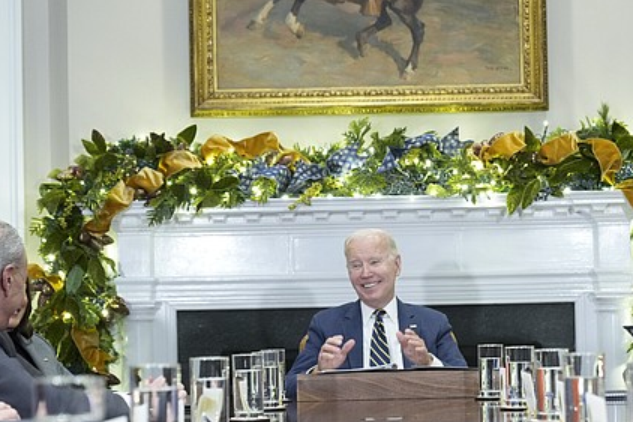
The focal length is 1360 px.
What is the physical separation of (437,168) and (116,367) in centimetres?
175

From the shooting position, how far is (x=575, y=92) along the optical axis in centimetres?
649

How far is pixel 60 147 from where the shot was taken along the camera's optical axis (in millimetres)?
6560

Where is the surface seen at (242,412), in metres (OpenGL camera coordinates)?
(-0.17, -0.47, -3.18)

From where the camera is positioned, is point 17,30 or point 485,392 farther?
point 17,30

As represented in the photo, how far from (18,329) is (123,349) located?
1.96 metres

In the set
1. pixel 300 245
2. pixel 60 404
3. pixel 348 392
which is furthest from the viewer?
pixel 300 245

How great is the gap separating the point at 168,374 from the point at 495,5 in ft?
15.5

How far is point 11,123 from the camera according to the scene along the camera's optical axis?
6.54m

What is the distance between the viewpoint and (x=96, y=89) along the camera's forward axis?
21.5 ft

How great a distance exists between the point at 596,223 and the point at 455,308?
2.47ft

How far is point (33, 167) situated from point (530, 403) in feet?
13.5

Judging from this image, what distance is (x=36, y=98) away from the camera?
666 centimetres

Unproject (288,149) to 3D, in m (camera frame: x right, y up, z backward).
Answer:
(-0.13, 0.29, -6.44)

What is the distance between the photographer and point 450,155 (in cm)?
627

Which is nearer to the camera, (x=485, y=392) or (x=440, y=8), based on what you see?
(x=485, y=392)

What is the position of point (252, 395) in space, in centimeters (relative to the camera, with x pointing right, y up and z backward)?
(-15, -44, -324)

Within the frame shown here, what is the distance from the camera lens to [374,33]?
6550mm

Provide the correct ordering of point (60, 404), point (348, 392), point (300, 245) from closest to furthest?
1. point (60, 404)
2. point (348, 392)
3. point (300, 245)

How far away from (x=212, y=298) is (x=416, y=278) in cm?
94

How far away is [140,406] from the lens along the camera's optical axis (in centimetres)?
201

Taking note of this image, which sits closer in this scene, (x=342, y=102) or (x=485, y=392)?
(x=485, y=392)

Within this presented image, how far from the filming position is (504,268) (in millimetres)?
6193
